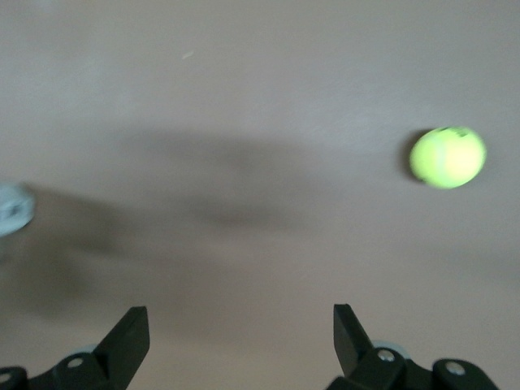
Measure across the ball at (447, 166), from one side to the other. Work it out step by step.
True size ≈ 6.6 cm
Edge pixels: (447, 127), (447, 188)
Size in pixels = 188 - 127 = 61 px
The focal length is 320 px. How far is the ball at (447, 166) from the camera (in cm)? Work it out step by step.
Distance = focal length * true size / size in pixels = 320 * 6.6 / 61 = 34.6 cm
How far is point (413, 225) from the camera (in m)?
0.39
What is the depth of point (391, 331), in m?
0.42
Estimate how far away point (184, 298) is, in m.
0.45
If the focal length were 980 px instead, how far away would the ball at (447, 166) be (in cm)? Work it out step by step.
Distance = focal length * true size / size in pixels = 980 * 6.6 / 61 = 106.0 cm
